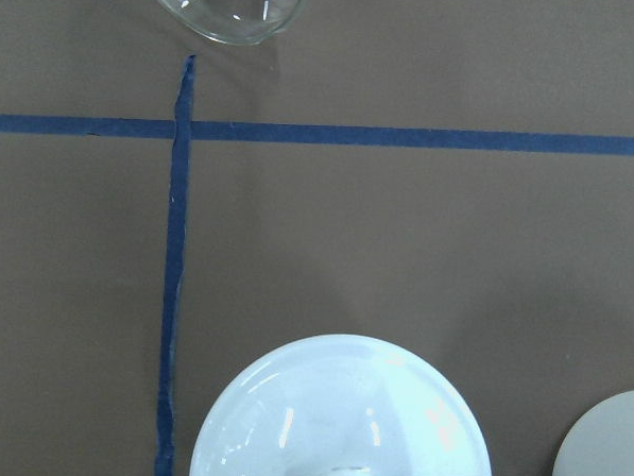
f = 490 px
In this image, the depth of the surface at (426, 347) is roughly 9.7 inches.
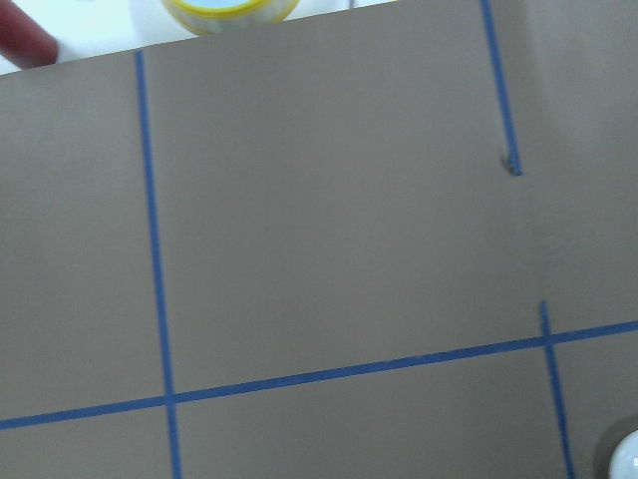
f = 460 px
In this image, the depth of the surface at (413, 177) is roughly 19.5 inches.
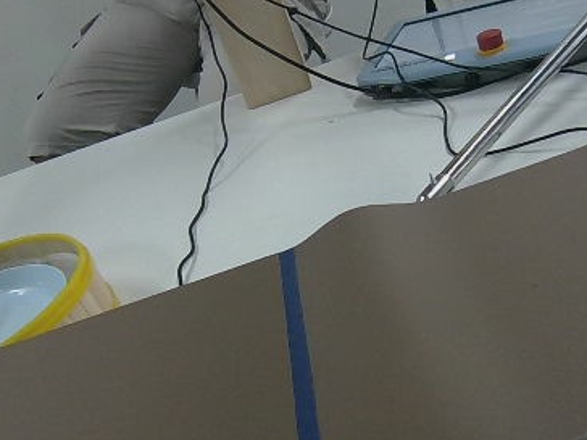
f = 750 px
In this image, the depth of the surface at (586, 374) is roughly 11.5 inches.
